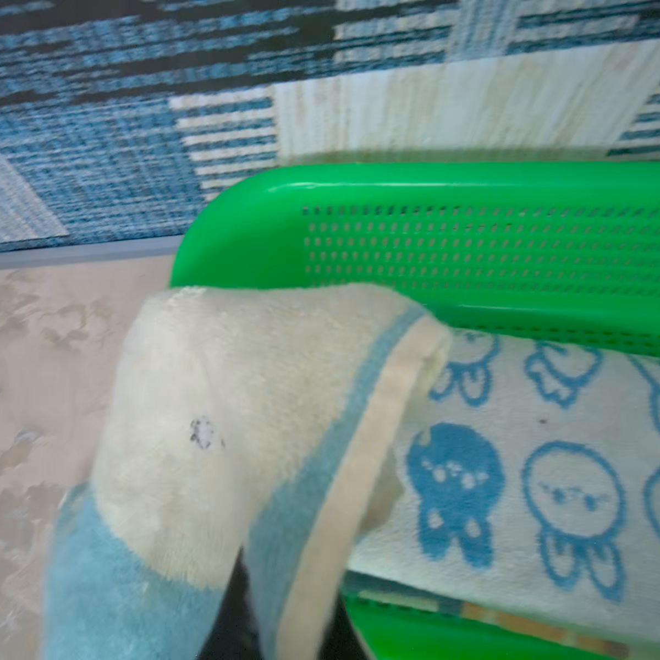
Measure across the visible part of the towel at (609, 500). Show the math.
Real span ≈ 14.0 cm
Edges: (576, 630), (646, 357)
Span in the image = √((646 - 576)² + (630 - 357)²) = 282 px
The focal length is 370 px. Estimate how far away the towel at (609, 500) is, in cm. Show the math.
Depth = focal length × real span / span in the image = 370 × 14.0 / 282 = 18.4 cm
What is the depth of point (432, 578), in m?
0.182
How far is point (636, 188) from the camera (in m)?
0.193
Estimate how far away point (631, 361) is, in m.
0.210
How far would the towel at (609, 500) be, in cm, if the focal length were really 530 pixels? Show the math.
Depth = focal length × real span / span in the image = 530 × 14.0 / 282 = 26.3 cm
